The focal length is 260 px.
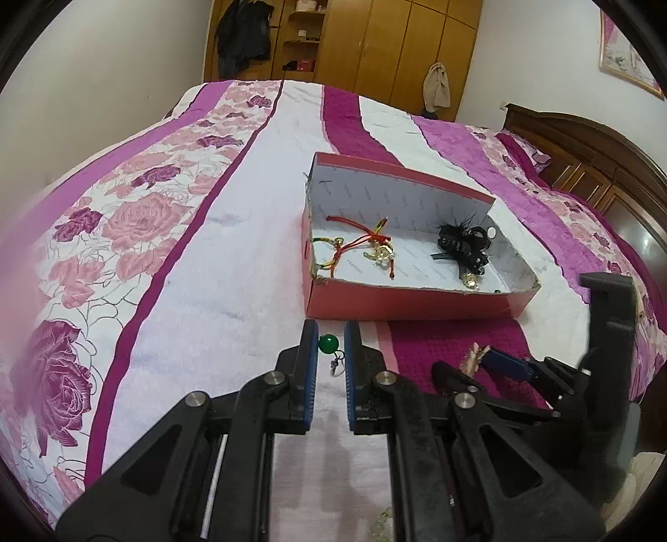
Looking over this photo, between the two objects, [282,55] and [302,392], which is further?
[282,55]

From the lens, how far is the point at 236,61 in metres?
2.037

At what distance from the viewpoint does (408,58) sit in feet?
6.035

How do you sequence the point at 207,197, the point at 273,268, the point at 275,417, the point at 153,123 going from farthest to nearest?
the point at 153,123 > the point at 207,197 > the point at 273,268 > the point at 275,417

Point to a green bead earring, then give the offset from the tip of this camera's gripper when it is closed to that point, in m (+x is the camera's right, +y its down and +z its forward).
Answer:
[327,345], offset (0.000, 0.002, -0.015)

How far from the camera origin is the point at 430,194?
30.8 cm

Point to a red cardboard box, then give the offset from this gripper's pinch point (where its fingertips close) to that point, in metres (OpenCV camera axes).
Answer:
[417, 306], offset (0.072, -0.001, 0.070)

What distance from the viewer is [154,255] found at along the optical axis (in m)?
0.218

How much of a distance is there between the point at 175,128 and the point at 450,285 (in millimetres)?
819

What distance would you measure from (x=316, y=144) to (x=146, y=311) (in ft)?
1.787

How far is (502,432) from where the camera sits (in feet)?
0.154

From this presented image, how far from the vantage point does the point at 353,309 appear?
197 millimetres

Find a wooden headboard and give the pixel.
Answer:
(584, 158)

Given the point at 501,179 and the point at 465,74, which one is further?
the point at 465,74

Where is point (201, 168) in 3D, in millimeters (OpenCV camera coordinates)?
(-211, -162, 365)

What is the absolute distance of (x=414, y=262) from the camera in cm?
28.4

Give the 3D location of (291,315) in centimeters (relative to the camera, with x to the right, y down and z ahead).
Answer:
(-3.0, 3.9, 20.0)

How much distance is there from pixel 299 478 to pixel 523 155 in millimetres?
1757

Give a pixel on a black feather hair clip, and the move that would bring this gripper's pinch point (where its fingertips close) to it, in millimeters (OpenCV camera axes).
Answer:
(463,246), offset (167, -59, 156)

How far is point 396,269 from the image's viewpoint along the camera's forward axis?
0.882 ft

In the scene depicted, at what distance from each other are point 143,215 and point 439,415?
0.353 metres

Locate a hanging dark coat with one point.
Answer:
[244,33]

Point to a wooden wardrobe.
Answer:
(396, 45)
